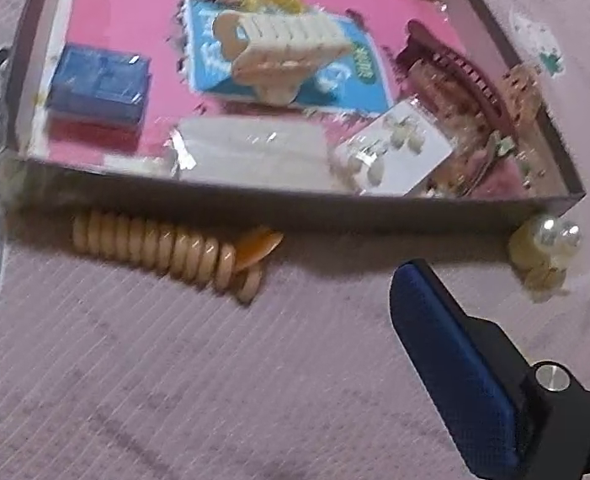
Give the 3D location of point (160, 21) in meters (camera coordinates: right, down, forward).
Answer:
(-0.074, -0.122, 0.265)

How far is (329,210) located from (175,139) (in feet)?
0.236

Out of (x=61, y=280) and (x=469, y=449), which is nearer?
(x=469, y=449)

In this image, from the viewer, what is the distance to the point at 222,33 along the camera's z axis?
224mm

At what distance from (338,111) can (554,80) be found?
0.232 m

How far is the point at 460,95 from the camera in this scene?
0.941ft

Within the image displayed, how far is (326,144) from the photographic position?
0.243m

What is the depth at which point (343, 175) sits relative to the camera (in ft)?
0.832

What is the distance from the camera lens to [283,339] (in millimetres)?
204

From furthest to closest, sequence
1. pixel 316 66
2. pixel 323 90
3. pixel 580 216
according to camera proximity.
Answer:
1. pixel 580 216
2. pixel 323 90
3. pixel 316 66

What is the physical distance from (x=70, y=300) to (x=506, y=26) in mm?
398

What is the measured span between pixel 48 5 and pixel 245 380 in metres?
0.208

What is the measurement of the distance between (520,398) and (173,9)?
0.900 ft

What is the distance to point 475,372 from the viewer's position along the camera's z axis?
3.43 inches

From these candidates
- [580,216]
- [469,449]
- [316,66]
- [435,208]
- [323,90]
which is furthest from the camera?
[580,216]

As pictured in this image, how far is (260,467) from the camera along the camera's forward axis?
17.4cm

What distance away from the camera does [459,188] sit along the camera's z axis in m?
0.279

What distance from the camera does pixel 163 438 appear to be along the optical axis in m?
0.167

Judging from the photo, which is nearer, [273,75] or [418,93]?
[273,75]

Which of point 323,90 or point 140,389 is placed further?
point 323,90

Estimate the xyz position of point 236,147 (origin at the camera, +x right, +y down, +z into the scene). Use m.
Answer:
(-0.025, -0.040, 0.221)

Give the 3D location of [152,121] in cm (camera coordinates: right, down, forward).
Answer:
(-6.7, -5.5, 23.2)

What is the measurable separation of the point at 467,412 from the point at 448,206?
6.16 inches
